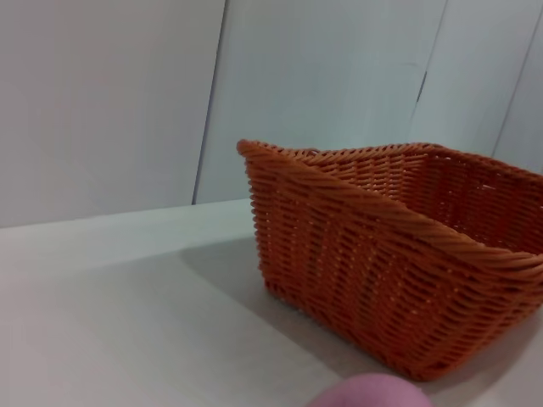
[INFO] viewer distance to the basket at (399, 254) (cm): 33
